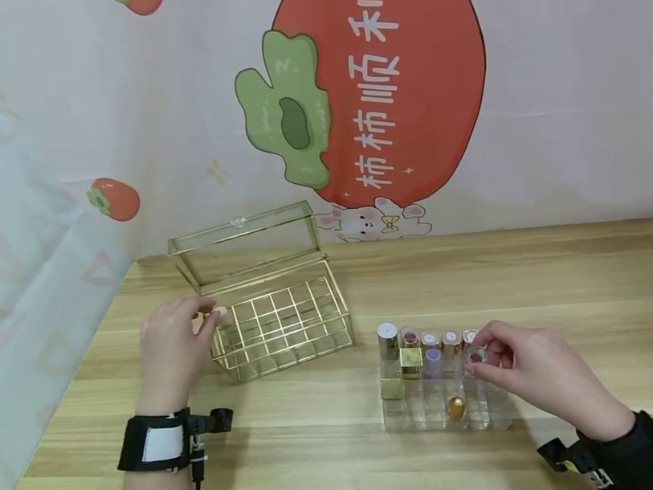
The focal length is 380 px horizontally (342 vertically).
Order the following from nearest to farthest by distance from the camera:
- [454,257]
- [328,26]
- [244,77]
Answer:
[328,26]
[244,77]
[454,257]

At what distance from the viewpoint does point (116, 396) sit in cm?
54.9

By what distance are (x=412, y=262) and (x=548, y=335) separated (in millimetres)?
312

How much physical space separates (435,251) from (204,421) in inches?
18.11

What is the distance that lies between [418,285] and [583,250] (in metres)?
0.276

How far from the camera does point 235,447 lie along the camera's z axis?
0.470 meters

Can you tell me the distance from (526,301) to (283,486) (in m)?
0.424

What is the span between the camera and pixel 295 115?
498 millimetres

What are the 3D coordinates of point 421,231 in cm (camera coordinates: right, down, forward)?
(17.3, -2.6, 68.2)

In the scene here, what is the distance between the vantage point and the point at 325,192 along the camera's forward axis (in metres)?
0.600

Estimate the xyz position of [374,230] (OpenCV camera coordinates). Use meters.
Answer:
(0.087, -0.029, 0.679)

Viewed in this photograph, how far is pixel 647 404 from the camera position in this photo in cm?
42.0

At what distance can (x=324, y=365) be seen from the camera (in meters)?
0.536

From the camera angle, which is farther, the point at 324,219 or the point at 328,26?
the point at 324,219

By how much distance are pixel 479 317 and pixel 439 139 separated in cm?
28.3

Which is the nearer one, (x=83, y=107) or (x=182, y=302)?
(x=182, y=302)

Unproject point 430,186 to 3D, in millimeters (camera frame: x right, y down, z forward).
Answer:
(162, -100, 583)

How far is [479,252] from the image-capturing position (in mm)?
642

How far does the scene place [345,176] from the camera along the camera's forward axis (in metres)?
0.605

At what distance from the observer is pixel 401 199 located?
609mm

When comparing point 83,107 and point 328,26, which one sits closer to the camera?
point 328,26

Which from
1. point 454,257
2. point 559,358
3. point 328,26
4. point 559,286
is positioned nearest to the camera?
point 559,358

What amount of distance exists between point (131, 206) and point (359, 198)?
359 millimetres
